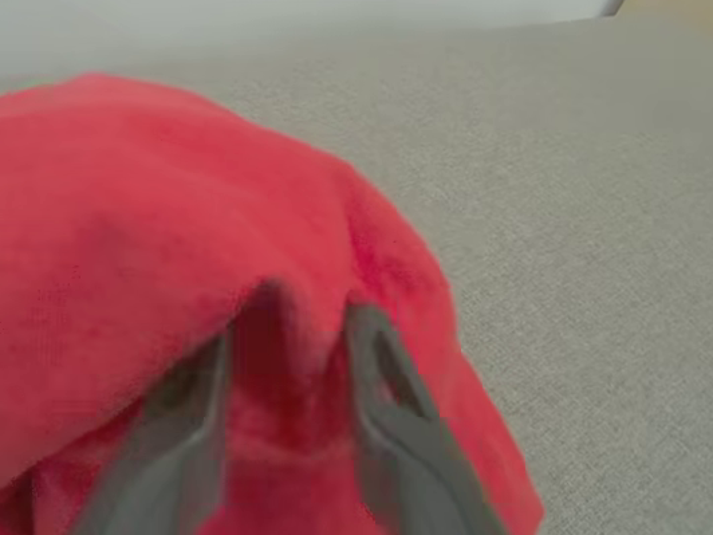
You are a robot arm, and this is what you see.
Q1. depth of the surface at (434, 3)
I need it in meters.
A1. 0.743 meters or so.

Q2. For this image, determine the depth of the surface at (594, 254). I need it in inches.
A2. The surface at (594, 254) sits about 13.7 inches away.

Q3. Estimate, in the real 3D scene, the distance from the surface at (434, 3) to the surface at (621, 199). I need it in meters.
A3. About 0.431 meters apart.

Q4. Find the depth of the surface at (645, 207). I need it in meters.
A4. 0.402 meters.

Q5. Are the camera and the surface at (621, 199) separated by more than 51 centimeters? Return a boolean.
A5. False

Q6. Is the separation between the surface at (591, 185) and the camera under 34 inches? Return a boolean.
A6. True

